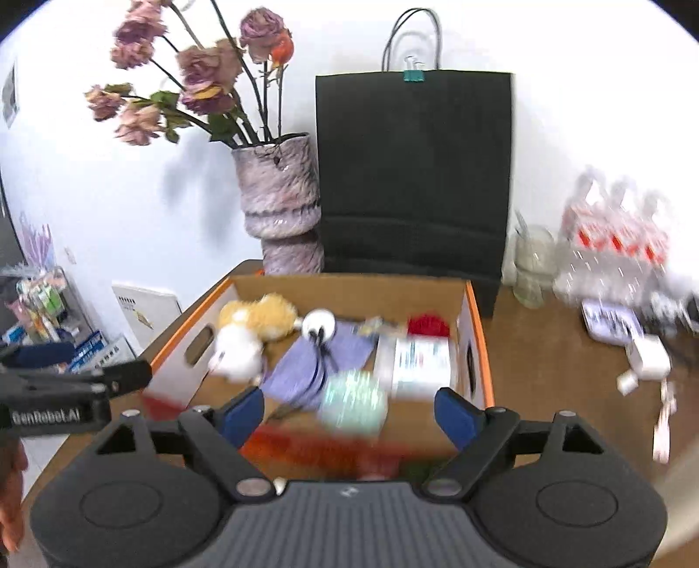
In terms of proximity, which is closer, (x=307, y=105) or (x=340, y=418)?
(x=340, y=418)

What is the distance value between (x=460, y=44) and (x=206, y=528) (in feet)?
1.712

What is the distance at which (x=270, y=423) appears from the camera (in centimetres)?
31.1

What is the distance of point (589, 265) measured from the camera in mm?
389

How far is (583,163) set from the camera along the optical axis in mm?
348

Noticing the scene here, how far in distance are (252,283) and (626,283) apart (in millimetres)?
581

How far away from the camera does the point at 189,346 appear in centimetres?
35.1

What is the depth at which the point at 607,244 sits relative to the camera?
0.356 m

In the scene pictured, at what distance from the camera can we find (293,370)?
0.360m

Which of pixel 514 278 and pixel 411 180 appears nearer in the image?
pixel 411 180

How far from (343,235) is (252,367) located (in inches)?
8.74

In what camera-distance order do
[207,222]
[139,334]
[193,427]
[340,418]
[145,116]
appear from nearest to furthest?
[193,427] → [340,418] → [145,116] → [207,222] → [139,334]

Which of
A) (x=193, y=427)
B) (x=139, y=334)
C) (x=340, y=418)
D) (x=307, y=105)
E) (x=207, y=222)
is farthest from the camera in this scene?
(x=139, y=334)

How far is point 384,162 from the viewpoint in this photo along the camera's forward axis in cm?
37.3

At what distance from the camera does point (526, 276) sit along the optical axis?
1.405 feet

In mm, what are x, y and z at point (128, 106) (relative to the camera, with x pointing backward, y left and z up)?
(-290, 299, 278)

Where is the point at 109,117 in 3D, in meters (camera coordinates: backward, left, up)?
(-0.355, 0.407, 0.330)

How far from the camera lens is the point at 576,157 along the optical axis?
1.142 ft

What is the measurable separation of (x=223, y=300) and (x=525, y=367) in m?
0.398

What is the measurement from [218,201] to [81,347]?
4.181ft

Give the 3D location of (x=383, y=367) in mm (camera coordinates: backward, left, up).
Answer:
(-307, -31, -52)

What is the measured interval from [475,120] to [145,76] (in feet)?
2.318
